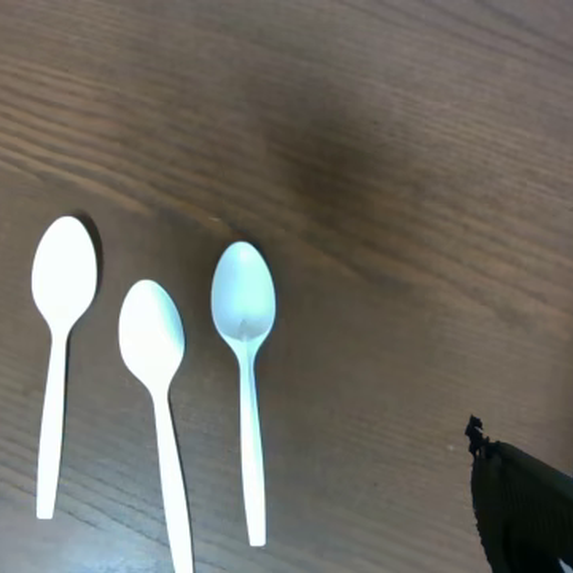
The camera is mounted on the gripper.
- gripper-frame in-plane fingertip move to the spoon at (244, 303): Right by 1.1 centimeters and down by 6.8 centimeters
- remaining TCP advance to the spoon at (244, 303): 19.5 centimeters
